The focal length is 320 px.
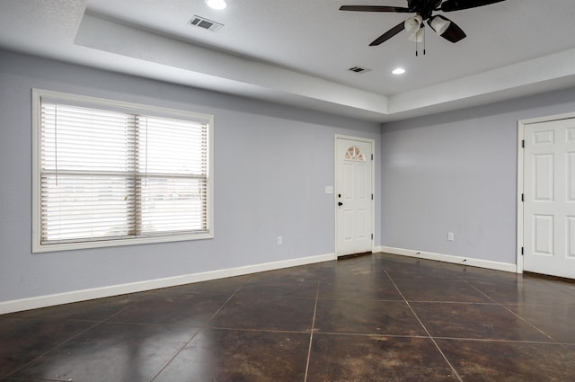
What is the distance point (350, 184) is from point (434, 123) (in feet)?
5.81

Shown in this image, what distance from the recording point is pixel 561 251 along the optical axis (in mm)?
4246

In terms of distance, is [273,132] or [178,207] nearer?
[178,207]

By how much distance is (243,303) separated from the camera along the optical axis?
3.36 meters

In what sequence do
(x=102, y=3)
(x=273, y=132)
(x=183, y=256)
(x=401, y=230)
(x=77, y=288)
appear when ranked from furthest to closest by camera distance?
1. (x=401, y=230)
2. (x=273, y=132)
3. (x=183, y=256)
4. (x=77, y=288)
5. (x=102, y=3)

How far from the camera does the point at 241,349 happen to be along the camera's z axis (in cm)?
238

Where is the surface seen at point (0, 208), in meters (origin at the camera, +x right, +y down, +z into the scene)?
(-2.74, 0.16, 3.06)

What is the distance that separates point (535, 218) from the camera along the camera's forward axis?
14.6 feet

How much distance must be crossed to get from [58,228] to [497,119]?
591 cm

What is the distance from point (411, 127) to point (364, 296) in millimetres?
3586

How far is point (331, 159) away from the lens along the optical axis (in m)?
5.55

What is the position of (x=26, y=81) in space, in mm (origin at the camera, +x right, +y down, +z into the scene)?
(-2586, -1086, 3168)

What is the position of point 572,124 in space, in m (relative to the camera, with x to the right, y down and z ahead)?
(3.68, -0.86, 4.12)

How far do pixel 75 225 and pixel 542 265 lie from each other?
5.89 m

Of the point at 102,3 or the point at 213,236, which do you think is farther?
the point at 213,236

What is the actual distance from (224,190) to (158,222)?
3.06 feet

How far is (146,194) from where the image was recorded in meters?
3.87

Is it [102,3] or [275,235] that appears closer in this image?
[102,3]

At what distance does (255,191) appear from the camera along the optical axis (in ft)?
15.3

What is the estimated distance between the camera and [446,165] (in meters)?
5.38

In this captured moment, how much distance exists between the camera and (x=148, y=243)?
3816 mm

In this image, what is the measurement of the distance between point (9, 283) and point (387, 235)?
560cm

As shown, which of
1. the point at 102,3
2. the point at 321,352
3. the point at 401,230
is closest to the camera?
the point at 321,352
